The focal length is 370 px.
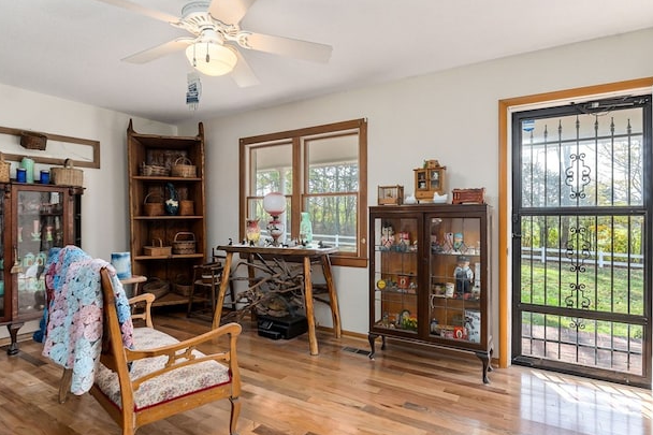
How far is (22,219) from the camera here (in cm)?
352

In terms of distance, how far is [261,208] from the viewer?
4.58m

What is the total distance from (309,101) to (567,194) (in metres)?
2.59

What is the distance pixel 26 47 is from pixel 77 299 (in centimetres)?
226

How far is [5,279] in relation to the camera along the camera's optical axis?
3.32 meters

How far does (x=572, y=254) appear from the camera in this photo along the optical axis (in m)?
2.88

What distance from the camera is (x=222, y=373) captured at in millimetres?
1995

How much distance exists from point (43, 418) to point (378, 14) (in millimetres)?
3215

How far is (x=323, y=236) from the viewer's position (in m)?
4.07

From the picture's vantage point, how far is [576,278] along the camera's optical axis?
2872mm

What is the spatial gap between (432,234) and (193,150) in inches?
133

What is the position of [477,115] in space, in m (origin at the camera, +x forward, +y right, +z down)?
(3.11, 1.26, -0.85)

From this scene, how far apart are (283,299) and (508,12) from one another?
306cm

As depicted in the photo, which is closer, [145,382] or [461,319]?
[145,382]

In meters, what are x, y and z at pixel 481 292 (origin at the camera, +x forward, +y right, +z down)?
(2.78, 1.16, 0.56)

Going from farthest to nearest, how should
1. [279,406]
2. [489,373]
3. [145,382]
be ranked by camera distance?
[489,373] > [279,406] > [145,382]

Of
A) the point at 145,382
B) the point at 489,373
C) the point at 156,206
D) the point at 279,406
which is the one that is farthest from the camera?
the point at 156,206

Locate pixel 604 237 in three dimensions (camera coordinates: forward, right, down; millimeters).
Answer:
(2762, 2077, 152)

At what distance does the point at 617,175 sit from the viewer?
8.89ft

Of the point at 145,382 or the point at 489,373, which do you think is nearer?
the point at 145,382

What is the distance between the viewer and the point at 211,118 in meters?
4.89

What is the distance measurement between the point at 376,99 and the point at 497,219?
1.59 metres

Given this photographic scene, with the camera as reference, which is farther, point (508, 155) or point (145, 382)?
point (508, 155)
